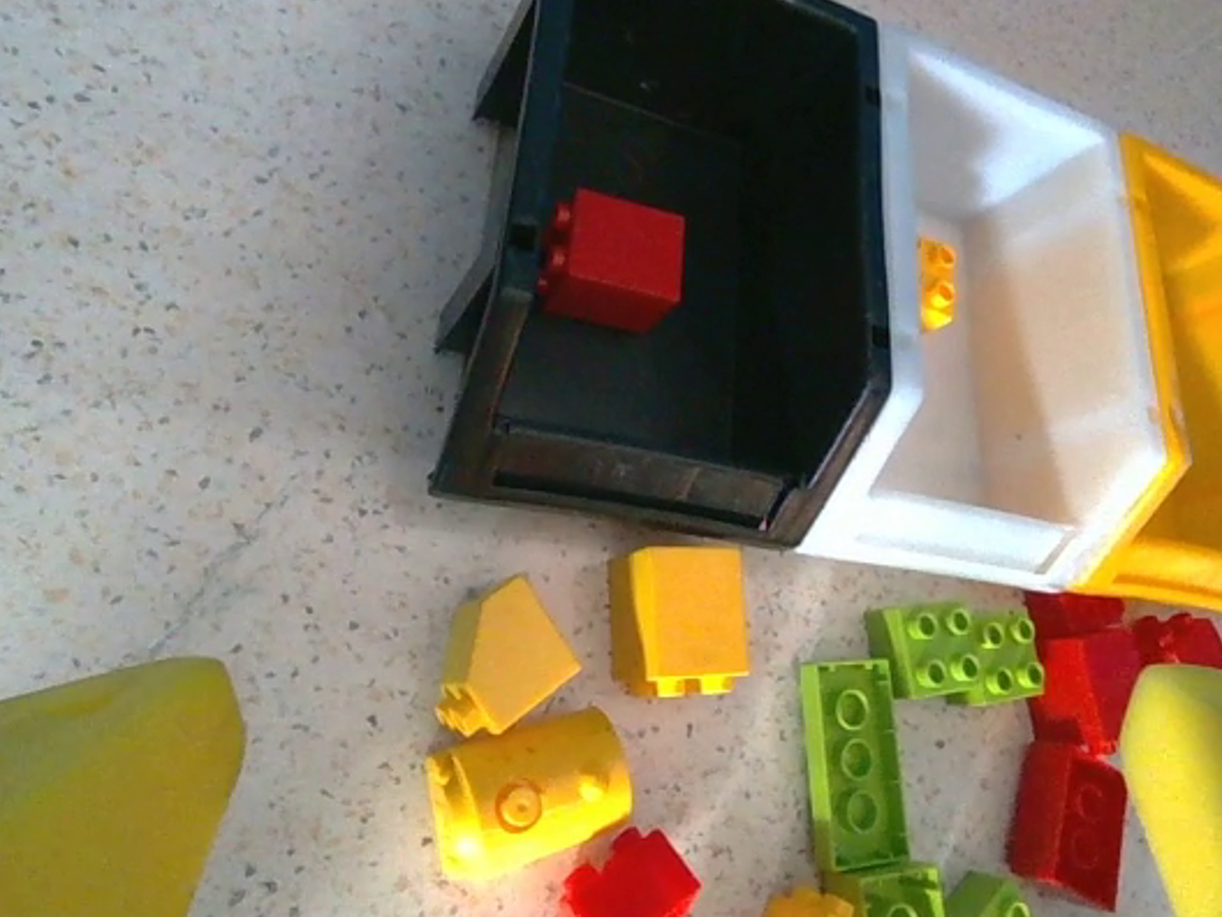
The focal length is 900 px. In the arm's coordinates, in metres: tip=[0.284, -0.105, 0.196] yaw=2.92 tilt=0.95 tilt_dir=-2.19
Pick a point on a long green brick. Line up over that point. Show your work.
Long green brick: at (859, 820)
Where the gripper would land: (361, 718)
Gap right in the picture ~ 0.163 m
Gap up in the picture ~ -0.030 m
Picture right, in the arm's axes = (cos(yaw), sin(yaw)) = (cos(2.92), sin(2.92)) = (-0.976, 0.220)
Picture up, in the arm's axes = (-sin(yaw), cos(yaw)) = (-0.220, -0.976)
Move = gap right * picture right + gap up * picture up = 0.163 * (-0.976, 0.220) + (-0.030) * (-0.220, -0.976) = (-0.152, 0.065) m
Target = tip + move = (0.284, -0.105) + (-0.152, 0.065) = (0.132, -0.040) m
Distance to move = sqrt((-0.152)**2 + 0.065**2) = 0.165 m
Lined up to begin with (within 0.02 m)? 0.165 >= 0.02, so no
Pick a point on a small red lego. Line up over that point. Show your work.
Small red lego: at (644, 890)
Where the gripper would land: (361, 718)
Gap right in the picture ~ 0.073 m
Gap up in the picture ~ -0.042 m
Picture right, in the arm's axes = (cos(yaw), sin(yaw)) = (cos(2.92), sin(2.92)) = (-0.976, 0.220)
Picture up, in the arm's axes = (-sin(yaw), cos(yaw)) = (-0.220, -0.976)
Move = gap right * picture right + gap up * picture up = 0.073 * (-0.976, 0.220) + (-0.042) * (-0.220, -0.976) = (-0.062, 0.057) m
Target = tip + move = (0.284, -0.105) + (-0.062, 0.057) = (0.222, -0.048) m
Distance to move = sqrt((-0.062)**2 + 0.057**2) = 0.084 m
Lined up to begin with (within 0.02 m)? 0.084 >= 0.02, so no
